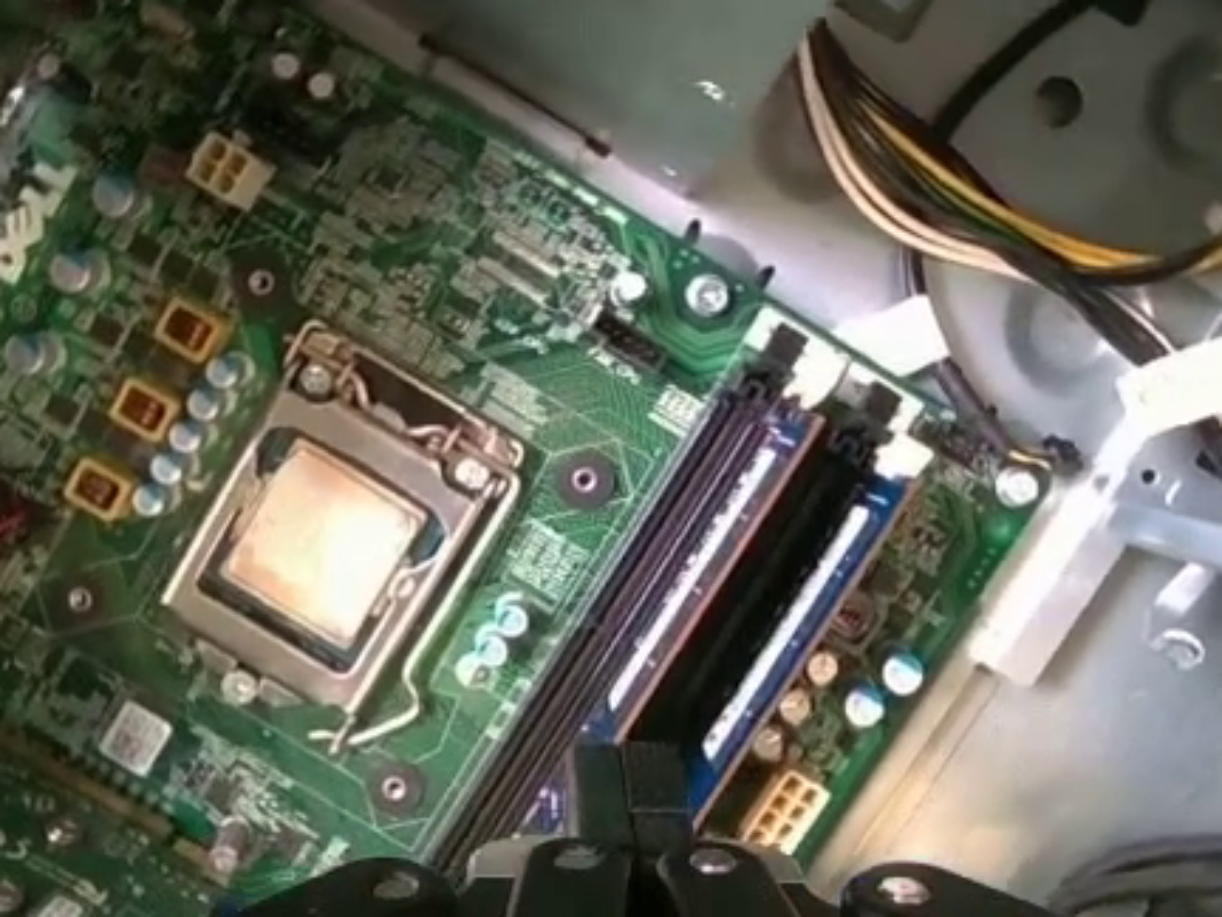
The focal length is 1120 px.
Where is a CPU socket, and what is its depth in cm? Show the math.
Pixel: (371, 491)
Opposite edges: (272, 682), (425, 385)
Size in pixels = sqrt((425 - 272)^2 + (682 - 385)^2) = 334 px
Real size: about 6.7 cm
Depth = focal length * real size / size in pixels = 1120 * 6.7 / 334 = 22.5 cm
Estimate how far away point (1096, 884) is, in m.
0.239
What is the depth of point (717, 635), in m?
0.207
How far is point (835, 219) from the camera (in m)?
0.226
